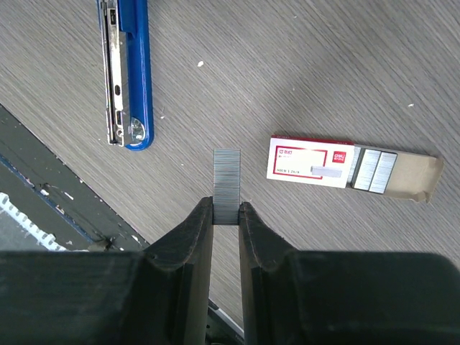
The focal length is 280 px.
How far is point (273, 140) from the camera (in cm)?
23.7
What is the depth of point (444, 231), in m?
0.25
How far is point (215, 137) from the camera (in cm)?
26.3
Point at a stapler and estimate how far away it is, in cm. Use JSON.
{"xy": [123, 18], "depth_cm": 22.1}
